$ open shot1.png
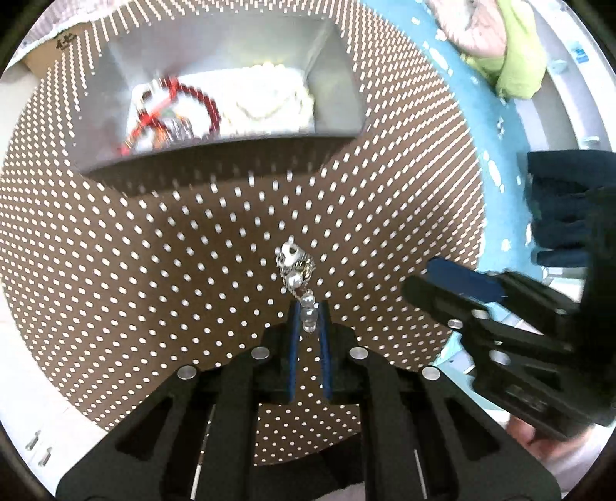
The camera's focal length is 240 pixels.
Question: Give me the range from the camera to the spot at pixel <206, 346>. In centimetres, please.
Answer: 12.8 cm, roughly.

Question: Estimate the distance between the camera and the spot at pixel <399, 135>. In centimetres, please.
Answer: I'd estimate 16.8 cm.

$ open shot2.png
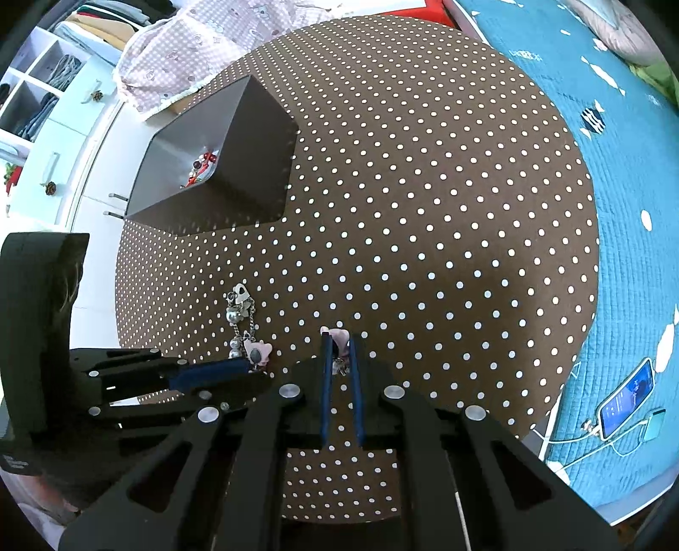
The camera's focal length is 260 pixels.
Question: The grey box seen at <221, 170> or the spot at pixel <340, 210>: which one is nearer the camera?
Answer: The grey box seen at <221, 170> is in front.

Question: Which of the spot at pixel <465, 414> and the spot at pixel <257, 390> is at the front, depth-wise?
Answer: The spot at pixel <465, 414> sits closer.

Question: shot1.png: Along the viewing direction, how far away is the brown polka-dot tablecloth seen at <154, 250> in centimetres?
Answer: 12.0 cm.

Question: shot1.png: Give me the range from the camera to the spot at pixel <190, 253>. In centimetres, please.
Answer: It's about 12.7 cm away.

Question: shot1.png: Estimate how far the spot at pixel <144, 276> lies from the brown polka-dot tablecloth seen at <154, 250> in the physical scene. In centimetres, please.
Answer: ~1.7 cm

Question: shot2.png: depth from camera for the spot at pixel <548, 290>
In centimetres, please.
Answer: It's about 10.3 cm away.

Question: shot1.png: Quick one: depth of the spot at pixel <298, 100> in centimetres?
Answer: It's roughly 14.3 cm from the lens.

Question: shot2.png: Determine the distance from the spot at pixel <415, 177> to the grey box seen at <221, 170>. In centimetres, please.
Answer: Best guess: 10.9 cm.

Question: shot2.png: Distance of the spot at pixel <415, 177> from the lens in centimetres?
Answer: It's 14.2 cm away.

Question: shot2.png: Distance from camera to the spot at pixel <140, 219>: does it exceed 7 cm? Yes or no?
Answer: Yes

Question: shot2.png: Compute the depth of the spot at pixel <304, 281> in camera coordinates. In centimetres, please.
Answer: Looks like 16.0 cm.

